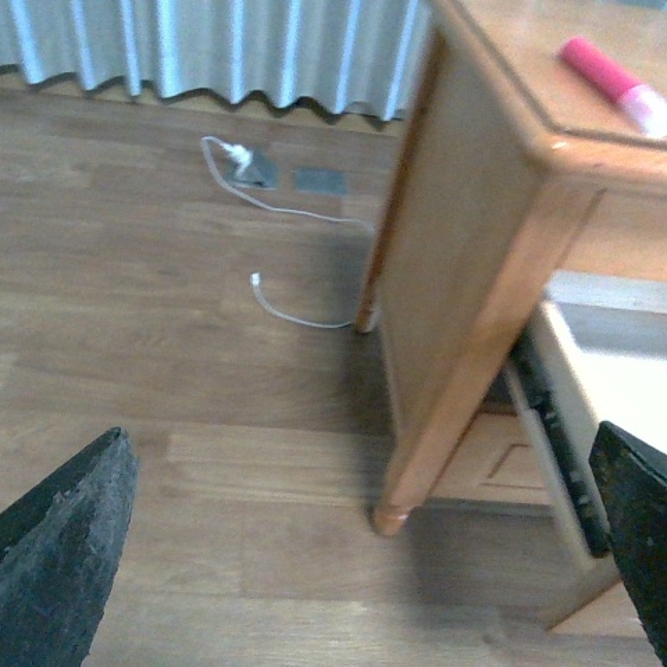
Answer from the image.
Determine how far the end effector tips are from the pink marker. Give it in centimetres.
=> 31.9 centimeters
